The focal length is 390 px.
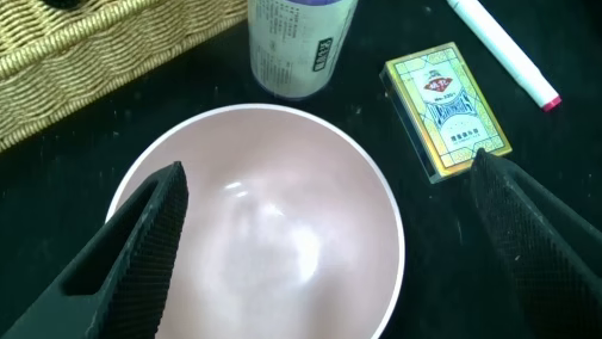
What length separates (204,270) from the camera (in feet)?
0.797

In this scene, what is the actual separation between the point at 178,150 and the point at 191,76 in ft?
0.335

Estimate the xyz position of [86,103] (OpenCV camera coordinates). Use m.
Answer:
(-0.154, -0.047, 0.275)

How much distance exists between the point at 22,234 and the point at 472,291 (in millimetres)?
303

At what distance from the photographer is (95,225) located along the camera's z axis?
0.252 m

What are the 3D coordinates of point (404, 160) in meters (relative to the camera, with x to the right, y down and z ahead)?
(0.077, -0.006, 0.288)

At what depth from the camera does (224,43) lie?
0.303 metres

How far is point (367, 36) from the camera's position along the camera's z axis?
0.318 m

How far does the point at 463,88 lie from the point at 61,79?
278 millimetres

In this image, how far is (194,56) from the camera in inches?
11.70

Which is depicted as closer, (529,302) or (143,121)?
(529,302)

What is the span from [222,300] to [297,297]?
0.155 ft

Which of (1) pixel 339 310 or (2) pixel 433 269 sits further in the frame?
(2) pixel 433 269

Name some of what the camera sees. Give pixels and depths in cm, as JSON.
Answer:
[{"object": "bowl", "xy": [270, 256], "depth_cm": 25.1}]

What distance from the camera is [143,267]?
0.084m

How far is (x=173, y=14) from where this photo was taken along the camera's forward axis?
25.8 centimetres

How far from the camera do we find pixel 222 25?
0.299 metres

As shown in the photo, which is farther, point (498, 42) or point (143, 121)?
point (498, 42)
